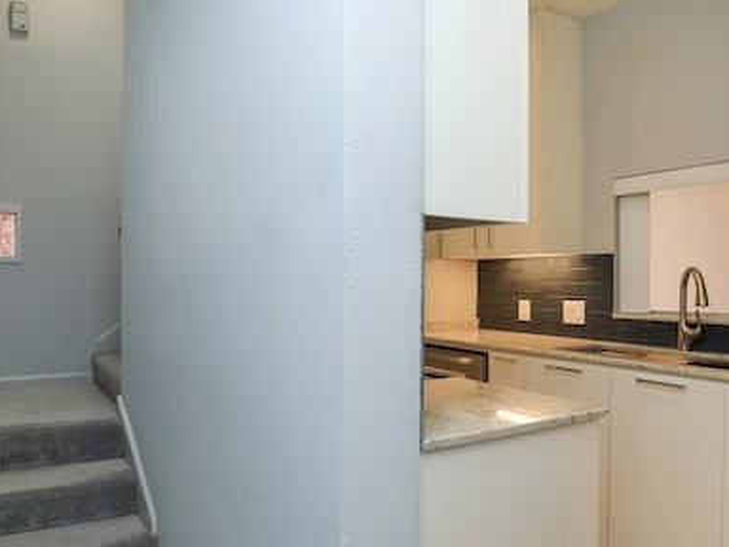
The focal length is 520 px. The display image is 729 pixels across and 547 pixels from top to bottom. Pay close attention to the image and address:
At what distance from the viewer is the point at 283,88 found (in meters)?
1.26

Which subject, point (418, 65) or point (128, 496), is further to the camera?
point (128, 496)

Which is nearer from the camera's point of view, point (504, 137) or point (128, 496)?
point (504, 137)

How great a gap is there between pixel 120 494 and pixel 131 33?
2.17 metres

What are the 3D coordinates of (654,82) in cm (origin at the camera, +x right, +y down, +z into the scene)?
(141, -96, 298)

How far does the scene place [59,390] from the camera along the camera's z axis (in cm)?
307

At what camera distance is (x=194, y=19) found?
5.64ft

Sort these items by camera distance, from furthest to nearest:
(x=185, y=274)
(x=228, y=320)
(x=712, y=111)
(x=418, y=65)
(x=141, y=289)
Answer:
(x=712, y=111) > (x=141, y=289) > (x=185, y=274) > (x=228, y=320) > (x=418, y=65)

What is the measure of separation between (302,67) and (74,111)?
3008mm

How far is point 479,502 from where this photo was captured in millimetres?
1290

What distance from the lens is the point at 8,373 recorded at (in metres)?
3.12

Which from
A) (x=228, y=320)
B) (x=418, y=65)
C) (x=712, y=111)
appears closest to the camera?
(x=418, y=65)

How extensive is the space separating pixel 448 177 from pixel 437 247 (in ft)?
7.36

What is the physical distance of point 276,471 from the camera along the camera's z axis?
1.29m

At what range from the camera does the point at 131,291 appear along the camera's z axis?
7.65 ft

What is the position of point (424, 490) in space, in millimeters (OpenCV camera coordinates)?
(121, 483, 1193)

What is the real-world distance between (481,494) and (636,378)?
1462 millimetres

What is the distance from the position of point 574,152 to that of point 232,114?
7.73 ft

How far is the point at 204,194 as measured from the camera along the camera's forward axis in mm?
1646

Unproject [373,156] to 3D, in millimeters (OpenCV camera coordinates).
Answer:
(8, -242, 1111)

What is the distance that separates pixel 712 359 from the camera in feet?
8.74

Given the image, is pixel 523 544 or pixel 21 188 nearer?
pixel 523 544

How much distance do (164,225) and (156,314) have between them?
1.24ft
